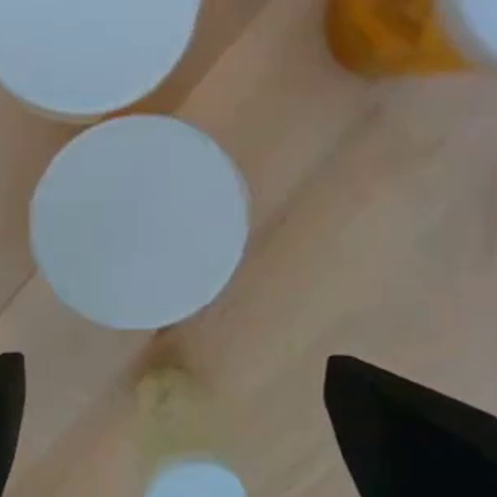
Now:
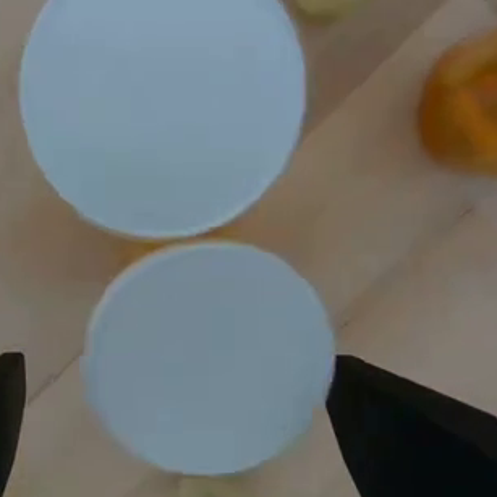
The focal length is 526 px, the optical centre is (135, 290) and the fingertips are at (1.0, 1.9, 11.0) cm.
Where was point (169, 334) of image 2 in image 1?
[107, 200]
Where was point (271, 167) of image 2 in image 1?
[177, 38]
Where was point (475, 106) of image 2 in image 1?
[366, 4]
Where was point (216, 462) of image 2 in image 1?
[154, 314]
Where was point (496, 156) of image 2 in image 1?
[390, 47]
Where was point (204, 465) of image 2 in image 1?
[145, 317]
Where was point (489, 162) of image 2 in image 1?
[384, 55]
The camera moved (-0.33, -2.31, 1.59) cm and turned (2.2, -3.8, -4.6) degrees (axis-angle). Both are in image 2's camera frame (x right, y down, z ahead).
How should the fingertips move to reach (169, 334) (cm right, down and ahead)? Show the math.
Match in image 1: (107, 200)
Lens distortion: small
Without the rotation = (107, 200) rotated by (-2.2, 3.8, 4.6) degrees = (148, 220)
Shift in y = 220 − 334 = -114 px
Pixels from centre = 220 − 290 = -70 px
Depth = (focal length × move down − pixels from centre × move ahead) / shift = (526 × (-2.31) − (-70) × 1.59) / (-114) = (-1215.06 − (-111.3)) / (-114) = -1103.76 / (-114) = 9.7 cm
Right of the camera = (x − centre x) × depth / focal length = (169 − 135) × 9.7 / 526 = 0.6 cm
Down from the camera = (y − centre y) × depth / focal length = (334 − 290) × 9.7 / 526 = 0.8 cm
Offset = (right, down, depth) − fingertips = (0.6, 0.8, 9.7) − (1.0, 1.9, 11.0) = (-0.4, -1.1, -1.3) cm
Between the fingers? maybe
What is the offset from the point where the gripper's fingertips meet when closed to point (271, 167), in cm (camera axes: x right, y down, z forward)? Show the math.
Match in image 1: (177, 38)
Lens distortion: small
Without the rotation = (177, 38) rotated by (-2.2, 3.8, 4.6) degrees = (230, 66)
Shift in y = 66 − 167 = -101 px
Pixels from centre = 66 − 290 = -224 px
Depth = (focal length × move down − pixels from centre × move ahead) / shift = (526 × (-2.31) − (-224) × 1.59) / (-101) = (-1215.06 − (-356.16)) / (-101) = -858.9 / (-101) = 8.5 cm
Right of the camera = (x − centre x) × depth / focal length = (271 − 135) × 8.5 / 526 = 2.2 cm
Down from the camera = (y − centre y) × depth / focal length = (167 − 290) × 8.5 / 526 = -2.0 cm
Offset = (right, down, depth) − fingertips = (2.2, -2.0, 8.5) − (1.0, 1.9, 11.0) = (1.2, -3.9, -2.5) cm
Between the fingers? no
